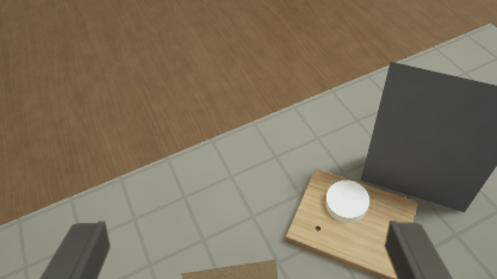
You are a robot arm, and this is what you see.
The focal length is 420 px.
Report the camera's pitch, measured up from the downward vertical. 38°
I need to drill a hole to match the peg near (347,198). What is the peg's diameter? 37mm
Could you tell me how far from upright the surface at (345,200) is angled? 90°
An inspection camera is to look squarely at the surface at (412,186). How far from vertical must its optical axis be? 90°
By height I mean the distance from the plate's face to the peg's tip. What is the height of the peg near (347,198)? 10mm
